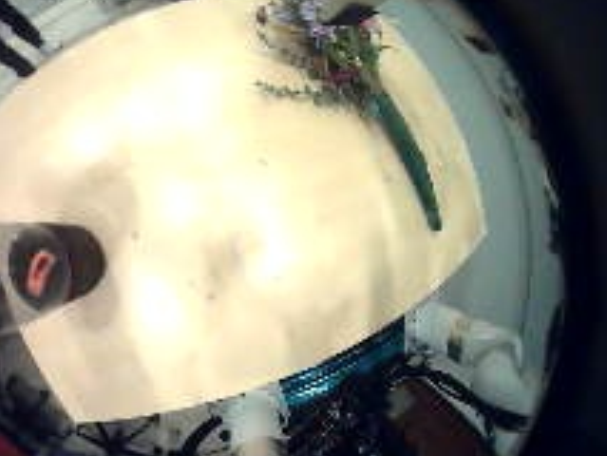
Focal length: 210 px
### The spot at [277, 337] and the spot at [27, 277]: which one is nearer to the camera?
the spot at [27, 277]

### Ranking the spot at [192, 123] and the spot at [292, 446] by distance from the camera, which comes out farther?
the spot at [292, 446]

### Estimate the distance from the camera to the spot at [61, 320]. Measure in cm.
16.2 cm

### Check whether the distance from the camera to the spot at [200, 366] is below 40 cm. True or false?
true

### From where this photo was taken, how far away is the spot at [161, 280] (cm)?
24.8 cm

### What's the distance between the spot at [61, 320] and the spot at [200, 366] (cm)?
26.2 cm

